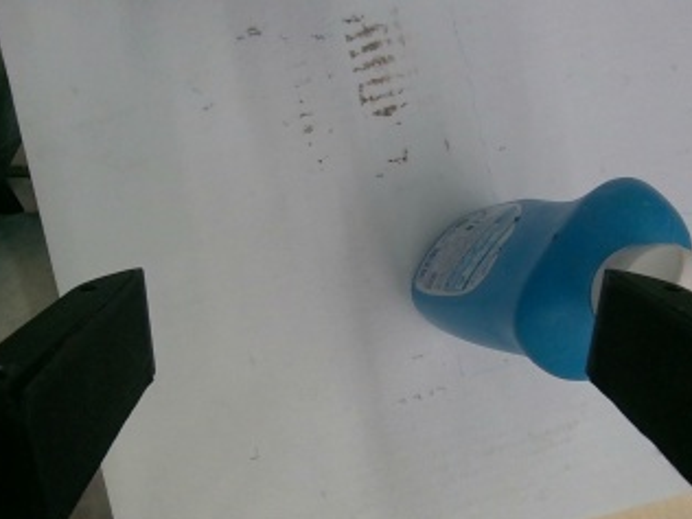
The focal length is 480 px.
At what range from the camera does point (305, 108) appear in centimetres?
31.9

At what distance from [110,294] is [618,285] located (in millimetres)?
93

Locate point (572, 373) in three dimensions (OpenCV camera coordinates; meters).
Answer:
(0.082, 0.041, 0.176)

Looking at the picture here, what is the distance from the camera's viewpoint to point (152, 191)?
0.309 meters

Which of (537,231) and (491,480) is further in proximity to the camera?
(491,480)

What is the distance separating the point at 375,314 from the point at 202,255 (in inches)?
4.84

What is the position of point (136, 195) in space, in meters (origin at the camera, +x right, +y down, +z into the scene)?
(-0.138, -0.042, 0.308)

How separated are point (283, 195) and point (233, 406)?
0.478 feet

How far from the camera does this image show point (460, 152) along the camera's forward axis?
0.331 metres

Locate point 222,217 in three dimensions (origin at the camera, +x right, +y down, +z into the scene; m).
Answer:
(-0.083, -0.028, 0.314)

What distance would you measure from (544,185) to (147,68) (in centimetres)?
28.1

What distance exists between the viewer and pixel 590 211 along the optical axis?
172mm

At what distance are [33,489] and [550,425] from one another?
0.349 meters

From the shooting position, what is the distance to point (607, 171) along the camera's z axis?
0.344 meters

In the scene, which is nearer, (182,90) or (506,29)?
(182,90)

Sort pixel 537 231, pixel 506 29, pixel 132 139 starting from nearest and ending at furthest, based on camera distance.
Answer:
1. pixel 537 231
2. pixel 132 139
3. pixel 506 29

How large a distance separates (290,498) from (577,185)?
29.5 centimetres

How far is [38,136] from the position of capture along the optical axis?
0.300 meters

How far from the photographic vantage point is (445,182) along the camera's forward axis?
33.1 centimetres

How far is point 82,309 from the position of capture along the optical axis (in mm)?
76

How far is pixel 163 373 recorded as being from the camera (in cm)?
31.2

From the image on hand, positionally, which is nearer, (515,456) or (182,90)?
(182,90)

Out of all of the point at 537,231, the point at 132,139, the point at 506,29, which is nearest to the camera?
the point at 537,231
